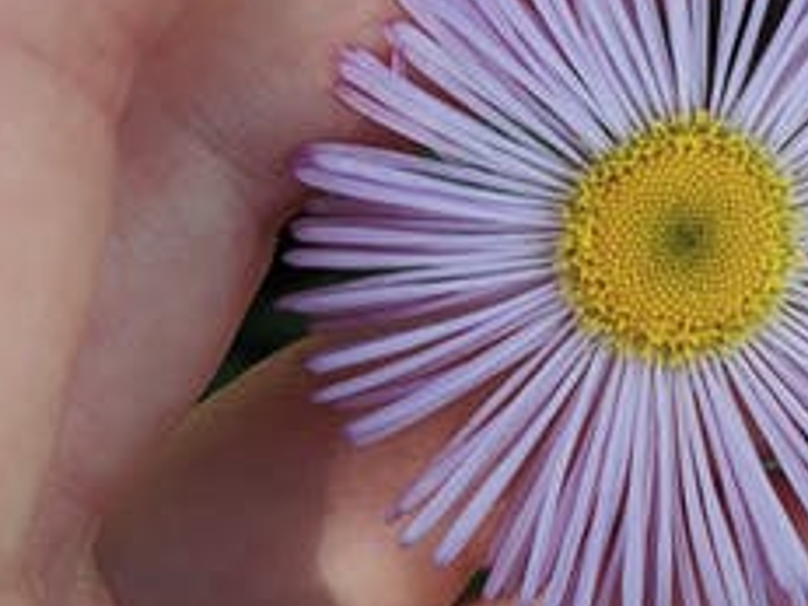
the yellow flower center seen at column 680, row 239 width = 1.4 cm
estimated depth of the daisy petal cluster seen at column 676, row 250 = 21.2 cm
